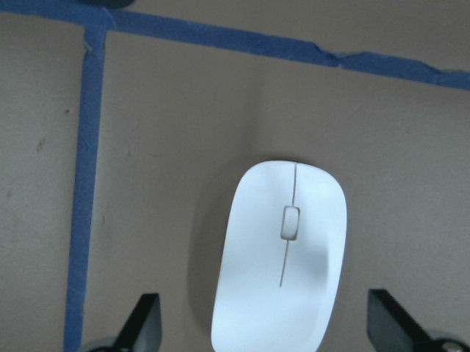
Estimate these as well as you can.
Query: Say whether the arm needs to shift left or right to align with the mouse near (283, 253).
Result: Right.
